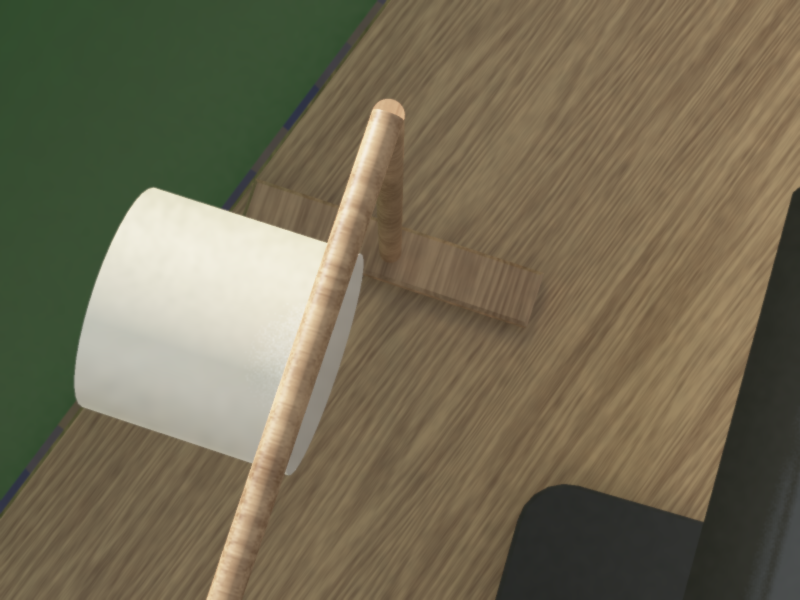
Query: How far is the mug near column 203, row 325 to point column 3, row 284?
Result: My estimate is 28.2 inches.
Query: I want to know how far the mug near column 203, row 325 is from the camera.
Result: Approximately 29.0 inches.
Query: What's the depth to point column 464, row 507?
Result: Roughly 41.6 inches.
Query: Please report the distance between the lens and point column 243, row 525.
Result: That's 27.2 inches.
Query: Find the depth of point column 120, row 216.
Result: Estimated at 63.5 inches.
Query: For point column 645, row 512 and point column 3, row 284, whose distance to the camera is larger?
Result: I'd go with point column 3, row 284.
